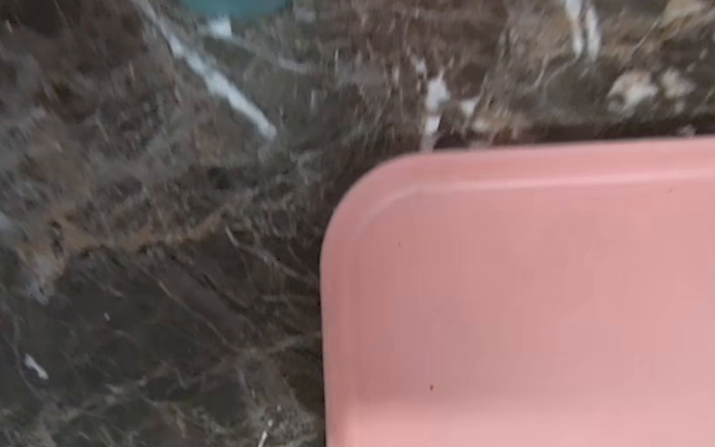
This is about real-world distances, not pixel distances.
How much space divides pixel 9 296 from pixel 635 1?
237 millimetres

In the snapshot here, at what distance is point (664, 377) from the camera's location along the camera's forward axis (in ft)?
0.629

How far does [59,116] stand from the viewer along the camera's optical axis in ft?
0.698

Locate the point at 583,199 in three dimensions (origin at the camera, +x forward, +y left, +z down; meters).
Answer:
(0.201, -0.074, -0.007)

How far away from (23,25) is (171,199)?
0.081 m

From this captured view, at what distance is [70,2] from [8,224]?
0.255ft

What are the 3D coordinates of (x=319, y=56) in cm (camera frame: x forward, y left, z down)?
(21.5, 1.4, -5.4)

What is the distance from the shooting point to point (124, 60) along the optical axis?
216 millimetres

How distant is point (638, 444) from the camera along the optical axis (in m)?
0.188

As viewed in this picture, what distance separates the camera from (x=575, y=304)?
19.6cm

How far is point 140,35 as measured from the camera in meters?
0.217

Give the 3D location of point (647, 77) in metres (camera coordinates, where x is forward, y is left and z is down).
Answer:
(0.213, -0.100, -0.046)

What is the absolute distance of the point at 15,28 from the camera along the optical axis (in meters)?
0.218

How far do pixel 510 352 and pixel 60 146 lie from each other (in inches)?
6.59

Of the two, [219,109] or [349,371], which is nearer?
[349,371]

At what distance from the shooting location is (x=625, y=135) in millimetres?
209

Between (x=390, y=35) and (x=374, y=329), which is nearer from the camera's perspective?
(x=374, y=329)

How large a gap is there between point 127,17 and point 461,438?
0.585 feet

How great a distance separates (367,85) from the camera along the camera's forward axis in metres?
0.213

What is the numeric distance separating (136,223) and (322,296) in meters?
0.071

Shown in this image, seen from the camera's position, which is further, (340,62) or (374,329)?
(340,62)
